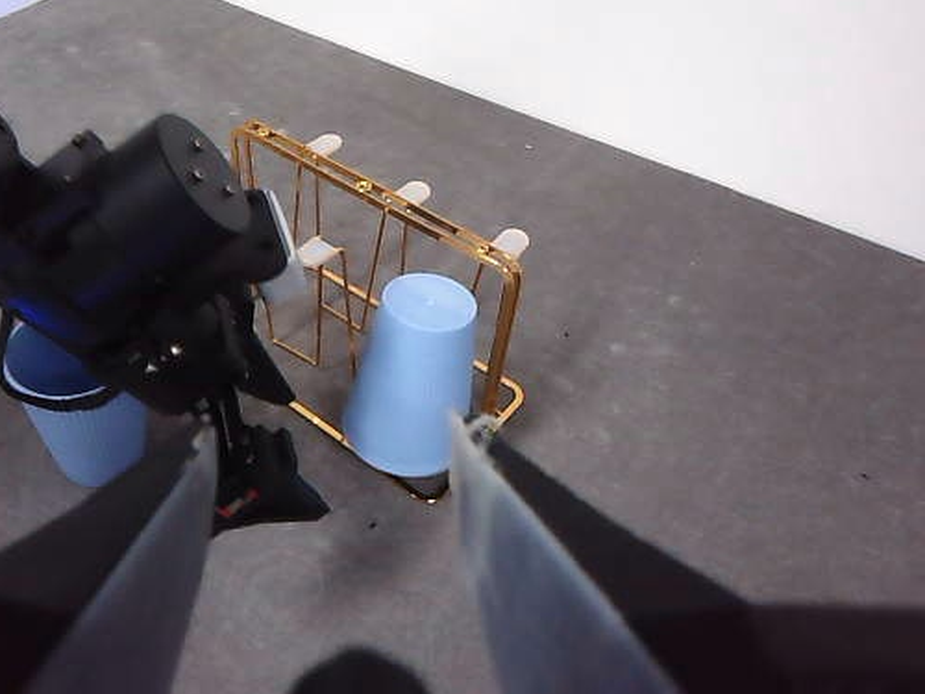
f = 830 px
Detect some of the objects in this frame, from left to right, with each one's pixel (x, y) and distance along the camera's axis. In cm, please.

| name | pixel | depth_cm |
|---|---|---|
| light blue cup | [91, 446] | 51.3 |
| light blue cup | [417, 365] | 47.0 |
| gold metal cup rack | [500, 396] | 61.8 |

